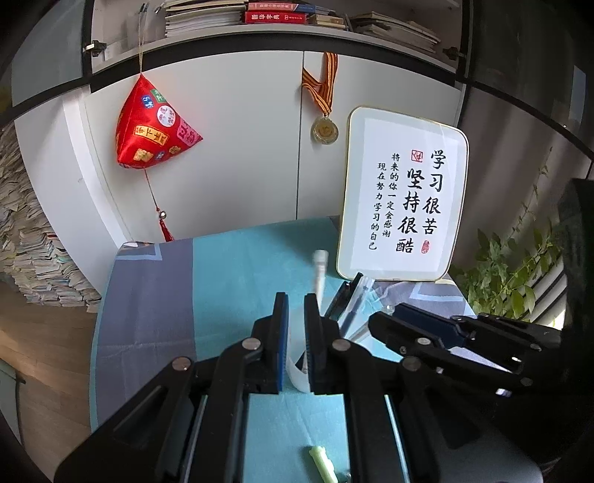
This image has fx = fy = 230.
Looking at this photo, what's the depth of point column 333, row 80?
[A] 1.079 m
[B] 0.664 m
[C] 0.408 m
C
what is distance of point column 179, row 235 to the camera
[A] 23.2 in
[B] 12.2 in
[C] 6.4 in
A
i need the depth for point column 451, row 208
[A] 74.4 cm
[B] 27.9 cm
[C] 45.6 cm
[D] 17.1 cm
B
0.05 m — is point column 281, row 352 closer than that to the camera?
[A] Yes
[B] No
B
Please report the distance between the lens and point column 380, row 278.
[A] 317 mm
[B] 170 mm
A
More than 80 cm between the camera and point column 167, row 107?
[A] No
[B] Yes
A
